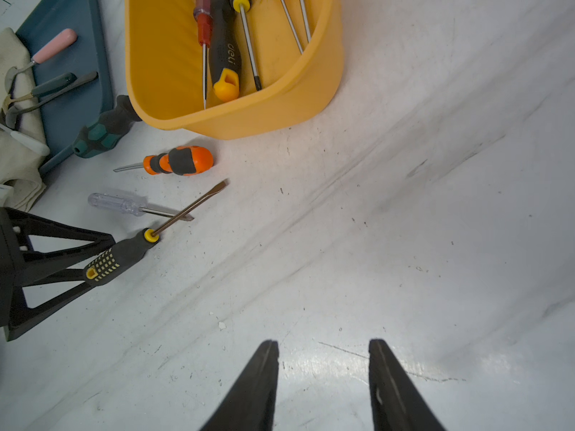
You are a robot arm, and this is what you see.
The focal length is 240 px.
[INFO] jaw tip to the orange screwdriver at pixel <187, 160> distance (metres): 0.194
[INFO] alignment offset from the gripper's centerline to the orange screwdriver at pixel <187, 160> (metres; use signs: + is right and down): (-0.121, -0.033)
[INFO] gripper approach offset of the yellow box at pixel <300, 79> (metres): 0.086
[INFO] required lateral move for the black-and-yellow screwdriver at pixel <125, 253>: left
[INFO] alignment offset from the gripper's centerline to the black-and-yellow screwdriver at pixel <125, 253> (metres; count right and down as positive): (-0.200, 0.052)
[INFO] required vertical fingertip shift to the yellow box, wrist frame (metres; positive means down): -0.091
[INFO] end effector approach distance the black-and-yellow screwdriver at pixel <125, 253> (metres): 0.137
